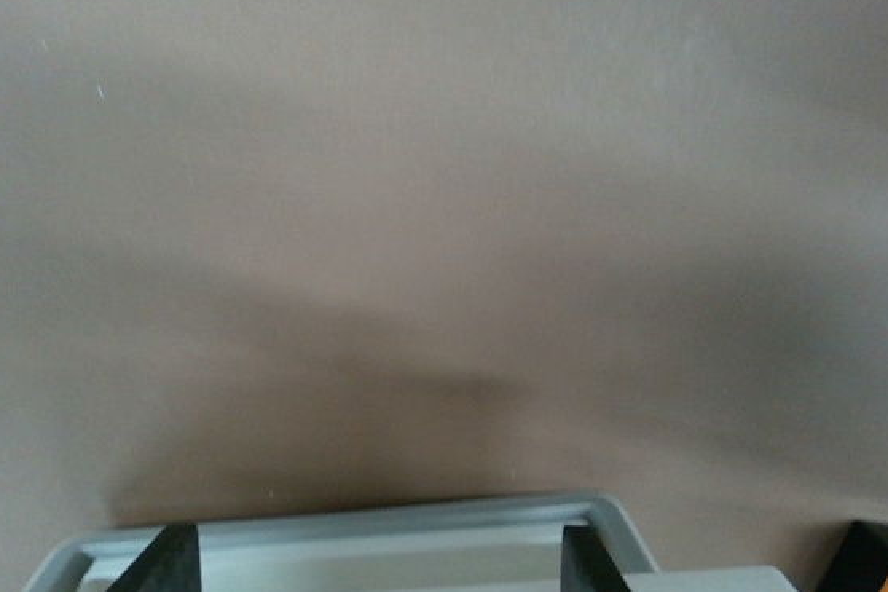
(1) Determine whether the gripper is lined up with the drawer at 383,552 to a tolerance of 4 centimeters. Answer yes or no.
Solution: no
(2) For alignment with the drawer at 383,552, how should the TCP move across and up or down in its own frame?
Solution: left by 0.8 centimeters / down by 6.0 centimeters
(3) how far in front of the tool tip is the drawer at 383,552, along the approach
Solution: 13.4 centimeters
